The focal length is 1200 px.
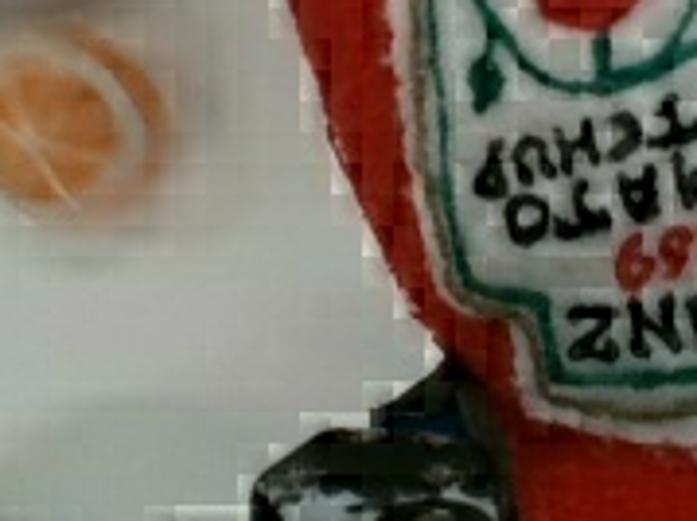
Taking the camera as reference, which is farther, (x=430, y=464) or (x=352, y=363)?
(x=352, y=363)

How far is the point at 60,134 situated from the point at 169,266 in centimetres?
4.5

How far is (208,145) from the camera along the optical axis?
0.33 m

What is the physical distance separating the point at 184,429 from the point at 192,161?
0.07m

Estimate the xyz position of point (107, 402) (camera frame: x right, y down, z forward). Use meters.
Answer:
(-0.063, 0.037, 0.329)

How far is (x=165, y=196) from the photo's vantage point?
32.9cm

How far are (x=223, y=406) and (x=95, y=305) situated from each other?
0.145ft

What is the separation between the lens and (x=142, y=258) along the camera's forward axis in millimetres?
330

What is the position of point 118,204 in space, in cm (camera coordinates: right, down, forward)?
(-6.1, -1.5, 32.9)

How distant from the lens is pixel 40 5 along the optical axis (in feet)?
1.09

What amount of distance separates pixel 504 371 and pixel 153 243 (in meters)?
0.19

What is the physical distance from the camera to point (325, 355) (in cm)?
32.4

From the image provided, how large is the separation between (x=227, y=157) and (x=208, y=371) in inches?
2.26

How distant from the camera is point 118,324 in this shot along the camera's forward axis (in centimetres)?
33.0

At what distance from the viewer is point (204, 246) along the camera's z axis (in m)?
0.33

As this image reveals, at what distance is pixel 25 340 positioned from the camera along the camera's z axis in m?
0.33

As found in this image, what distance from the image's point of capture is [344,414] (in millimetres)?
323

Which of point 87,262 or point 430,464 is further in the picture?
point 87,262

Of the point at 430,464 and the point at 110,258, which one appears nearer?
the point at 430,464

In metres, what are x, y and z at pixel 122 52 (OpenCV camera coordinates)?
(-0.061, -0.057, 0.330)

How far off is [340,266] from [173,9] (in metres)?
0.08
